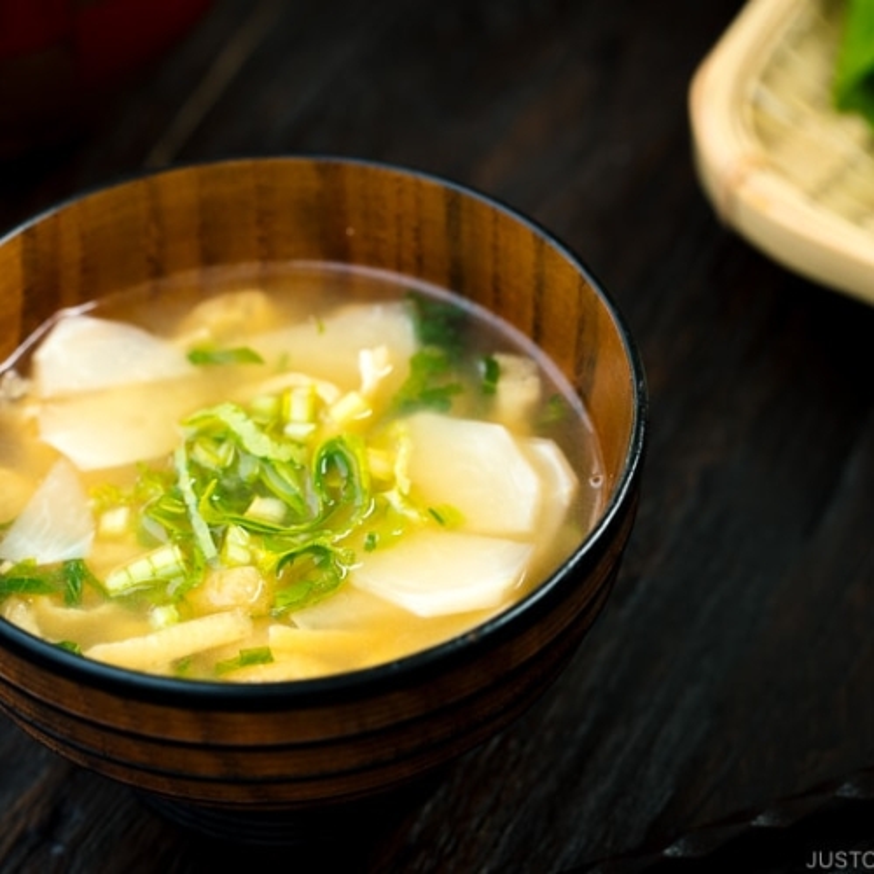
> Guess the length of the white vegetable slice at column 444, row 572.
It's 0.030 meters long.
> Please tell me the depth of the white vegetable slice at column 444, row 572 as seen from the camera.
Its depth is about 0.370 meters.
